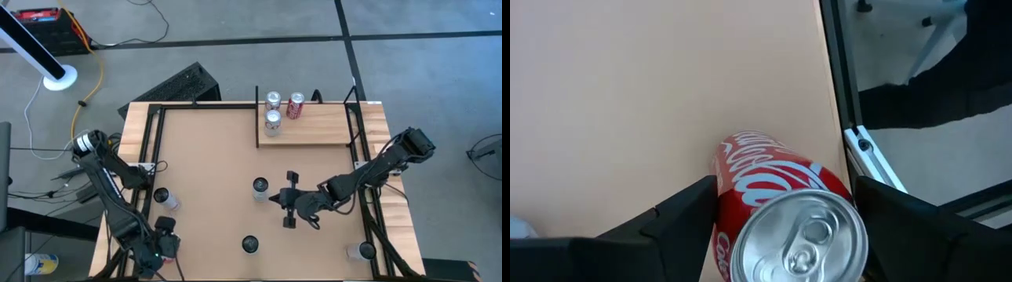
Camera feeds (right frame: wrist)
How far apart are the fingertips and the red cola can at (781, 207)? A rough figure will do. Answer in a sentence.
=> The red cola can at (781, 207) is 0.03 m away.
